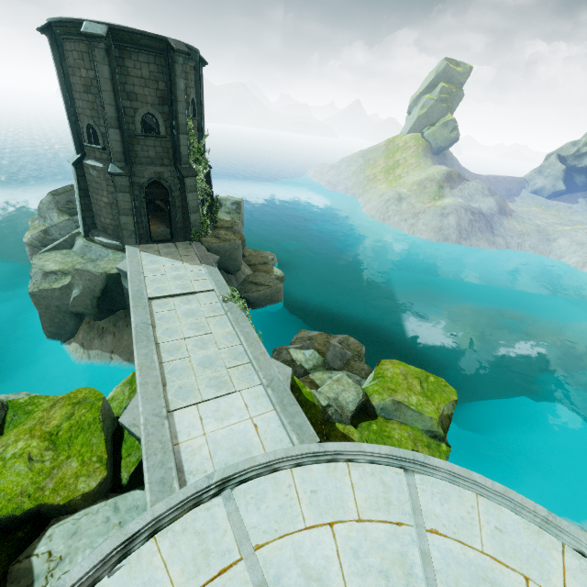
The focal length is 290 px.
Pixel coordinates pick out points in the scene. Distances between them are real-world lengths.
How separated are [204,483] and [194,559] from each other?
1.28 metres

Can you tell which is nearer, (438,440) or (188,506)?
(188,506)

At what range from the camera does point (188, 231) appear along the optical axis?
712 inches

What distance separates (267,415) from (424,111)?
71.4 meters

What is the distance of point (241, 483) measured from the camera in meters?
6.80

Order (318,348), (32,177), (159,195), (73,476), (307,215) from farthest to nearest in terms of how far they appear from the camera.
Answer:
(32,177) → (307,215) → (159,195) → (318,348) → (73,476)

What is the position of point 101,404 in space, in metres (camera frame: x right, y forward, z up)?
(-5.37, 8.20, -3.09)

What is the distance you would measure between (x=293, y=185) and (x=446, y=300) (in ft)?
153

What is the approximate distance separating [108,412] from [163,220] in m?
15.9

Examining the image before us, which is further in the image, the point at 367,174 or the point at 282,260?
the point at 367,174

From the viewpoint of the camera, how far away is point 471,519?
6750 mm

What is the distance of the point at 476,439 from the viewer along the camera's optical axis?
15891mm

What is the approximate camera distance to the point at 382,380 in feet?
43.3

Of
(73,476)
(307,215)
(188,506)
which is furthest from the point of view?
(307,215)

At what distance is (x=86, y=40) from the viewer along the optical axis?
1293 cm

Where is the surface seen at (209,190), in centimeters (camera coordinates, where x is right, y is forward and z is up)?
(-552, 1931, 679)

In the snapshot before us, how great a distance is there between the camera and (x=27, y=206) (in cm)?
5766

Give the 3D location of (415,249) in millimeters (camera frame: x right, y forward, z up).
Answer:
(16575, 40031, 5942)

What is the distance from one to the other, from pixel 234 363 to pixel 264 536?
500cm

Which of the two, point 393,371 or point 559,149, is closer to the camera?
point 393,371

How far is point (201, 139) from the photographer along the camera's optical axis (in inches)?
686

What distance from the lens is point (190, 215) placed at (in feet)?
57.6

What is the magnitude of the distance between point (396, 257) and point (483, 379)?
1854cm
